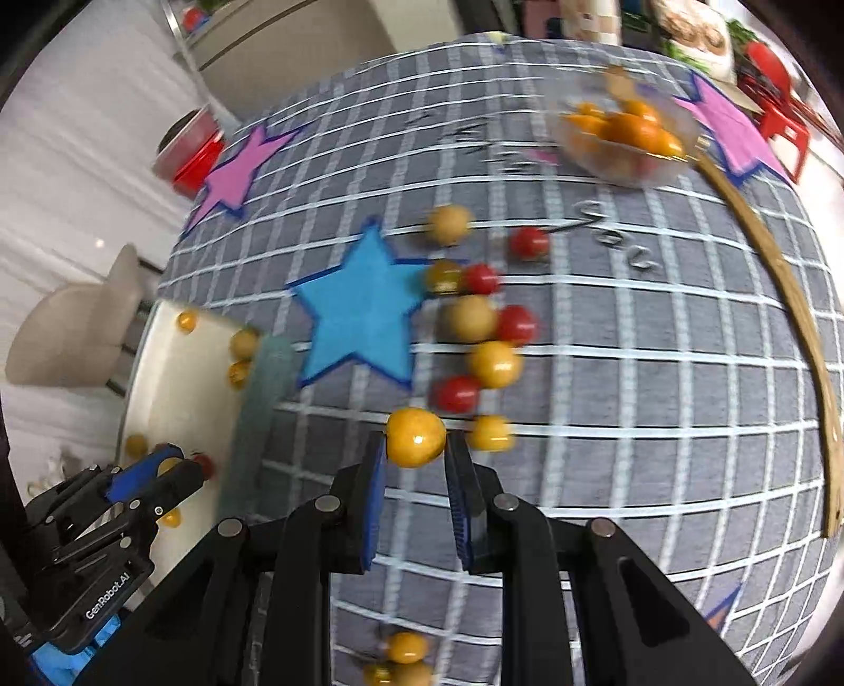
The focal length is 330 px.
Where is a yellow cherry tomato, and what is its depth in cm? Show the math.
Position in the image: (414, 432)
Opposite edges: (386, 437), (445, 437)
Size in the image = 445 - 386 = 59 px
Real size ≈ 2.1 cm
Distance = focal length · real size / size in the image = 330 · 2.1 / 59 = 11.7 cm
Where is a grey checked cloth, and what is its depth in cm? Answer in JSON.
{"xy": [660, 408], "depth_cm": 13.6}
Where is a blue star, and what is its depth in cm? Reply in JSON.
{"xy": [362, 303], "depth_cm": 21.2}
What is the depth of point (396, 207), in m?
0.225
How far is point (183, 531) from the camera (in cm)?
21.7
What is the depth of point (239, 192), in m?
0.318
